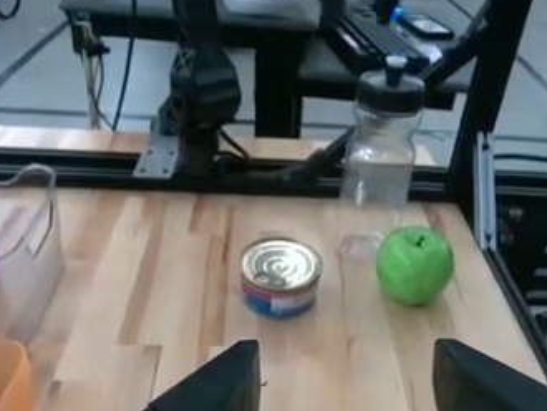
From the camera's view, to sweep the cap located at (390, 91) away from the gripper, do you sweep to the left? No
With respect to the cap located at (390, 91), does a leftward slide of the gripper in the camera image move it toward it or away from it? Away from it
